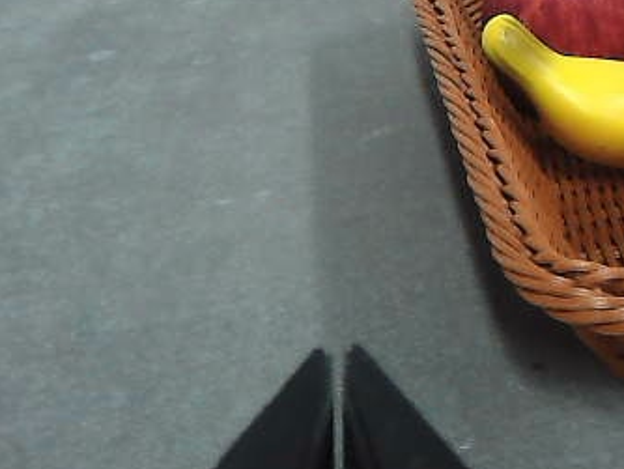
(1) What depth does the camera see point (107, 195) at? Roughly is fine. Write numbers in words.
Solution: Forty centimetres
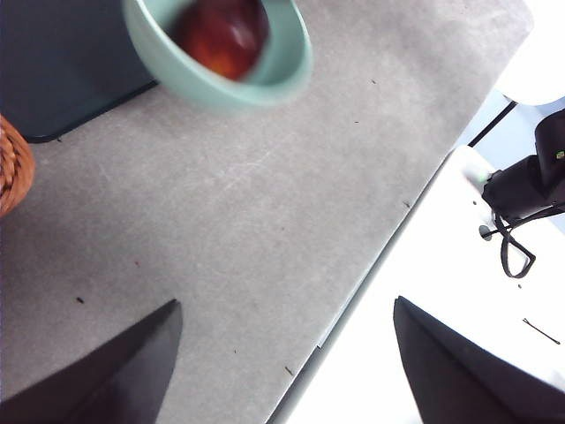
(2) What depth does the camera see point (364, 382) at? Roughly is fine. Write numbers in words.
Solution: Thirty-four centimetres
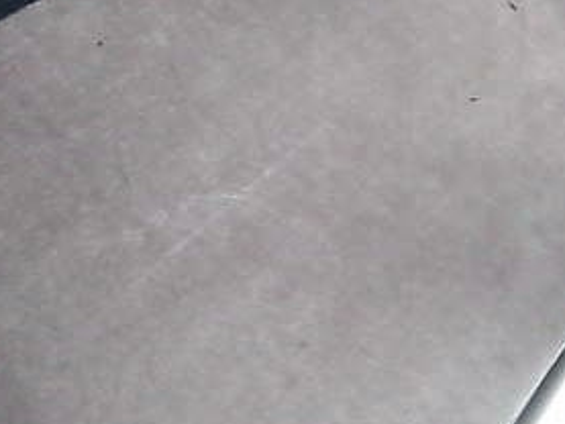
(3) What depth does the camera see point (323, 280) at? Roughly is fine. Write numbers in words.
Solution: Thirty-seven centimetres
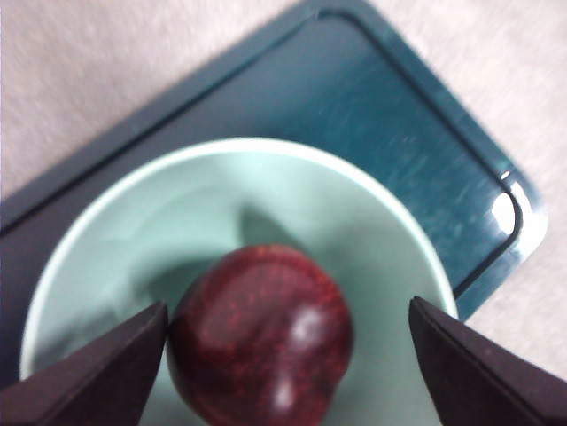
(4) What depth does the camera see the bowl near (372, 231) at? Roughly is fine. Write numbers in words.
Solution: Fourteen centimetres
